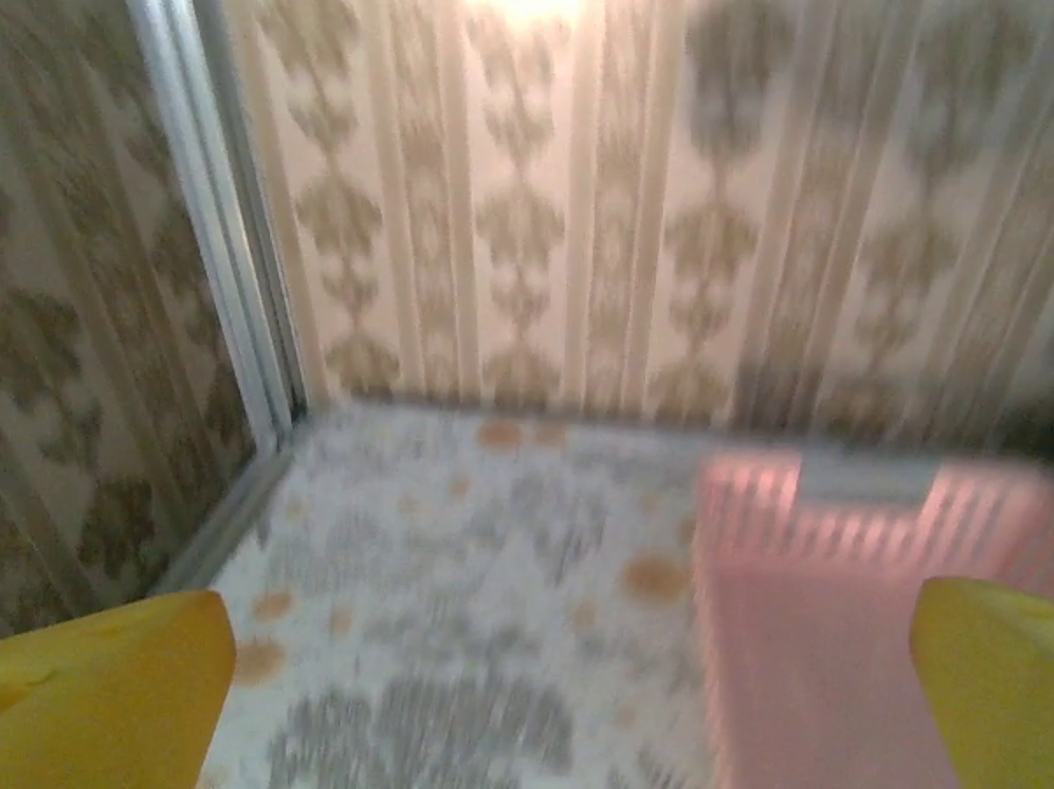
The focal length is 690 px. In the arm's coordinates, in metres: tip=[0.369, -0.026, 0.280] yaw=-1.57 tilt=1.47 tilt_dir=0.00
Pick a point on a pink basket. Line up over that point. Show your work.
Pink basket: at (805, 582)
Where the gripper would land: below the picture
Gap right in the picture ≈ 0.157 m
Gap up in the picture ≈ 0.238 m
Picture right, in the arm's axes = (cos(yaw), sin(yaw)) = (cos(-1.57), sin(-1.57)) = (0.001, -1.000)
Picture up, in the arm's axes = (-sin(yaw), cos(yaw)) = (1.000, 0.001)
Move = gap right × picture right + gap up × picture up = 0.157 × (0.001, -1.000) + 0.238 × (1.000, 0.001) = (0.238, -0.157) m
Target = tip + move = (0.369, -0.026) + (0.238, -0.157) = (0.607, -0.183) m
Distance to move = √(0.238² + (-0.157)²) = 0.285 m
Lined up before moving (within 0.02 m)? 0.285 ≥ 0.02, so no
